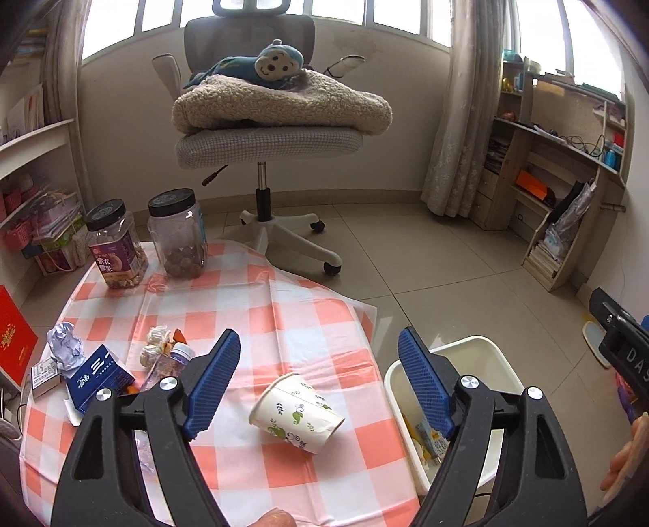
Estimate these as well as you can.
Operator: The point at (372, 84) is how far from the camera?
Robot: 103.2 centimeters
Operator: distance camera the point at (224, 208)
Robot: 126.2 centimeters
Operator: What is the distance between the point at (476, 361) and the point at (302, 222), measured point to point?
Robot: 84.2 centimeters
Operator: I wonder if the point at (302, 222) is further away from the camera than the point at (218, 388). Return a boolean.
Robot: true
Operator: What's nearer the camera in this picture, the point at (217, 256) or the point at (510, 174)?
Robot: the point at (217, 256)
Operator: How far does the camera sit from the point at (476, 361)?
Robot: 35.8 centimeters
